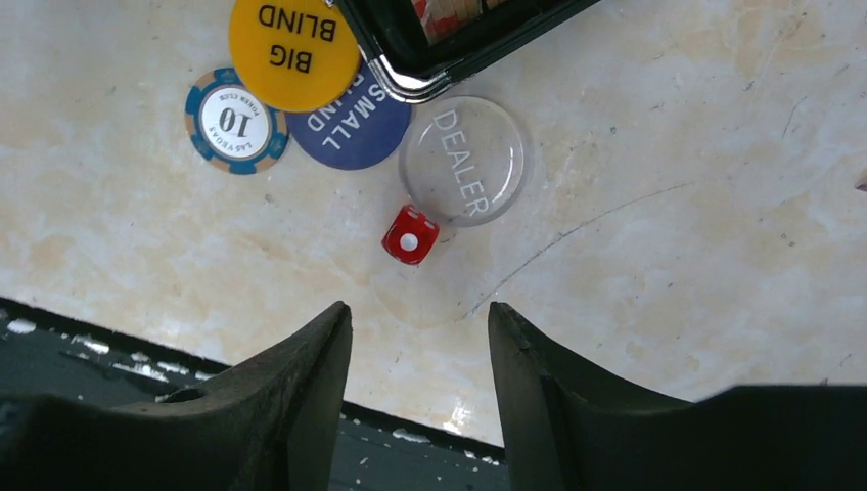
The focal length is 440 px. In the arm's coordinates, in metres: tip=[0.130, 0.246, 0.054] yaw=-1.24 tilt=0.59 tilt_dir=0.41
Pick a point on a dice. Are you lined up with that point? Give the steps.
Dice: at (410, 235)
Going straight down, the gripper lands at: (428, 269)
Offset right in the picture ≈ -0.006 m
Offset up in the picture ≈ 0.019 m
Picture right, in the arm's axes = (cos(yaw), sin(yaw)) = (cos(-1.24), sin(-1.24)) = (0.325, -0.946)
Picture up, in the arm's axes = (-sin(yaw), cos(yaw)) = (0.946, 0.325)
Move = offset right × picture right + offset up × picture up = -0.006 × (0.325, -0.946) + 0.019 × (0.946, 0.325) = (0.016, 0.012) m
Goal = tip + move = (0.130, 0.246) + (0.016, 0.012) = (0.146, 0.258) m
Distance to move = √(0.016² + 0.012²) = 0.02000 m
Lined up (within 0.02 m)? 0.02000 ≥ 0.02, so no
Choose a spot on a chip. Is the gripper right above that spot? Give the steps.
Chip: at (239, 132)
Going straight down, the gripper lands at: (428, 269)
Offset right in the picture ≈ -0.073 m
Offset up in the picture ≈ 0.057 m
Picture right, in the arm's axes = (cos(yaw), sin(yaw)) = (cos(-1.24), sin(-1.24)) = (0.325, -0.946)
Picture up, in the arm's axes = (-sin(yaw), cos(yaw)) = (0.946, 0.325)
Move = offset right × picture right + offset up × picture up = -0.073 × (0.325, -0.946) + 0.057 × (0.946, 0.325) = (0.030, 0.088) m
Goal = tip + move = (0.130, 0.246) + (0.030, 0.088) = (0.160, 0.334) m
Distance to move = √(0.030² + 0.088²) = 0.093 m
Lined up (within 0.02 m)? 0.093 ≥ 0.02, so no
